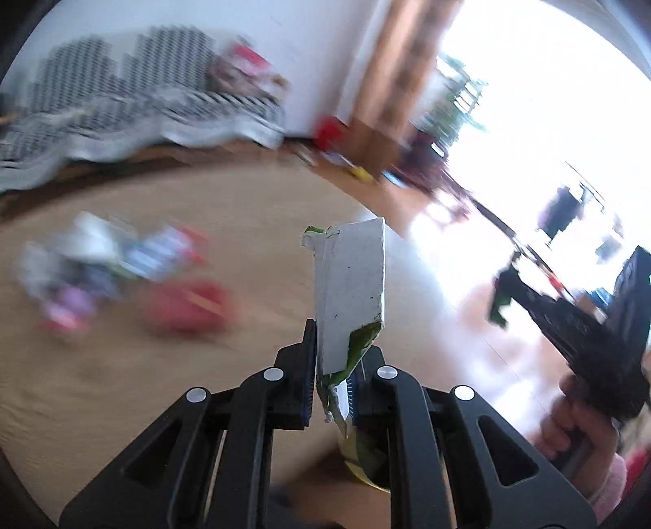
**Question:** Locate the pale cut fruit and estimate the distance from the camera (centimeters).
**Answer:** Pale cut fruit not visible

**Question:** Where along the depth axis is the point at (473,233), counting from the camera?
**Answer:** Approximately 214 cm

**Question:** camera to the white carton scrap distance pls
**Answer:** Approximately 8 cm

